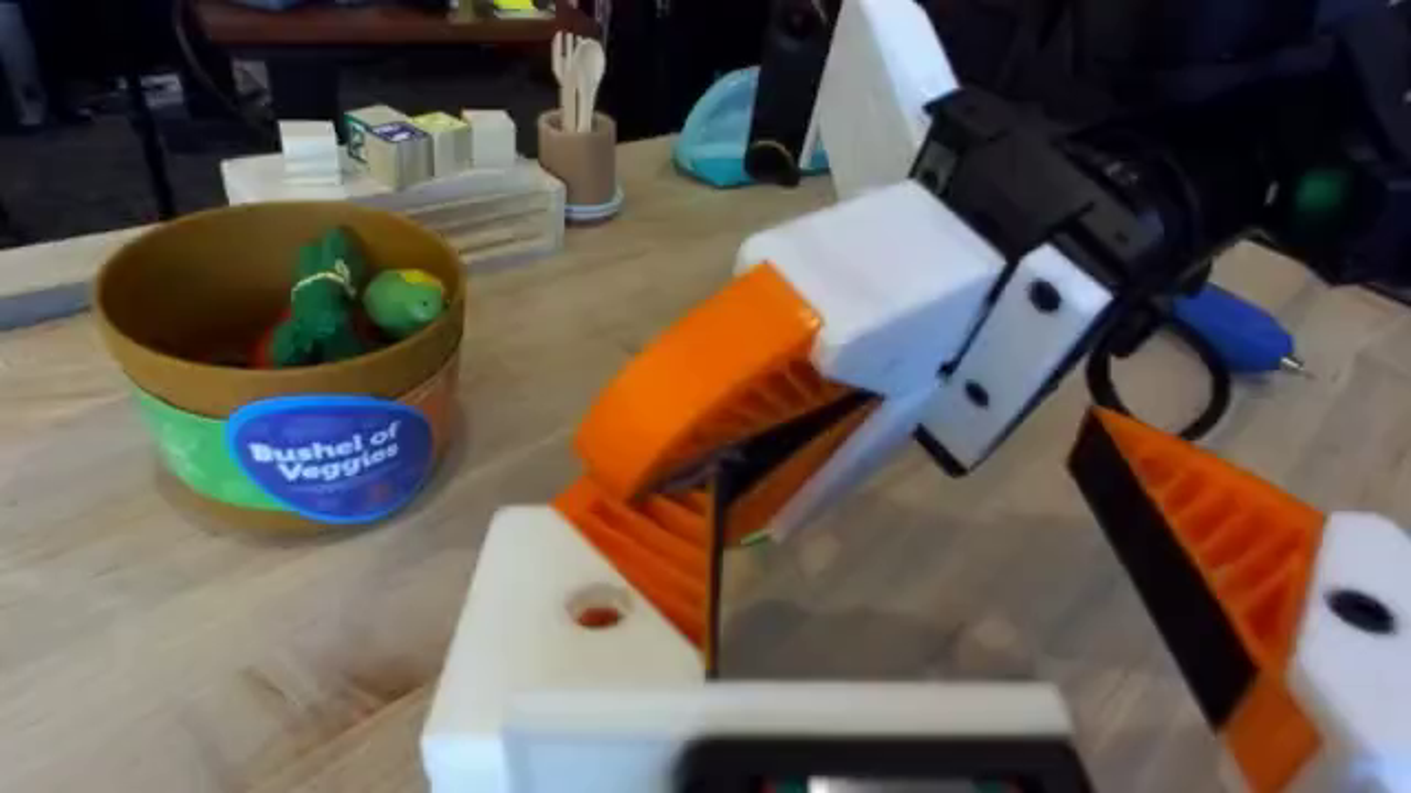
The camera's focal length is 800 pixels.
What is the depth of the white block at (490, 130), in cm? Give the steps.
Actual span ≈ 3.7 cm
Edges: (490, 111), (490, 166)
Span in the image = 166 - 111 = 55 px
Distance from the camera = focal length · actual span / span in the image = 800 · 3.7 / 55 = 53.8 cm
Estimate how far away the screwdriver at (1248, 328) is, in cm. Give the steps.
Actual span ≈ 4.2 cm
Edges: (1222, 355), (1264, 313)
Span in the image = √((1264 - 1222)² + (355 - 313)²) = 59 px
Distance from the camera = focal length · actual span / span in the image = 800 · 4.2 / 59 = 56.9 cm
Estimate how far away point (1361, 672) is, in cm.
10.4
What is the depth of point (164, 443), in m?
0.313
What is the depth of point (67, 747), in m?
0.264
